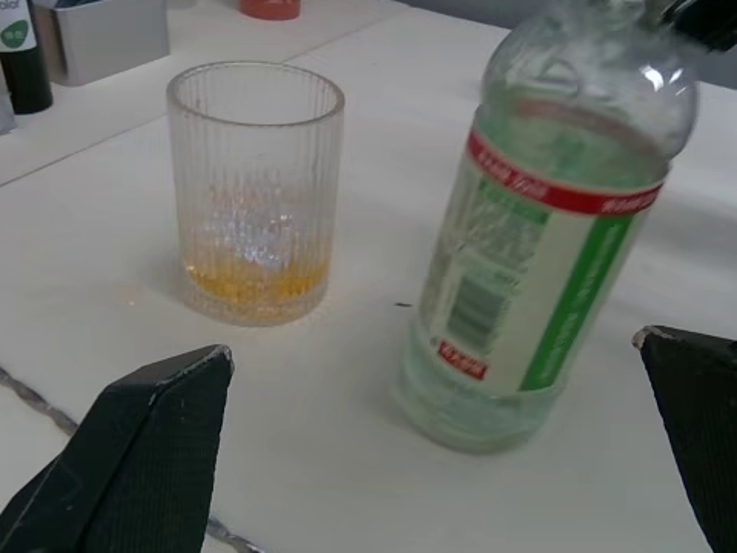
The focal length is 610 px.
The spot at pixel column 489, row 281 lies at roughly 19 cm from the camera.
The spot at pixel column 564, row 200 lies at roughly 16 cm from the camera.
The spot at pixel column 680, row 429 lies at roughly 9 cm from the camera.
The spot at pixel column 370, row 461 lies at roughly 21 cm from the camera.
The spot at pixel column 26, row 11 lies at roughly 37 cm from the camera.
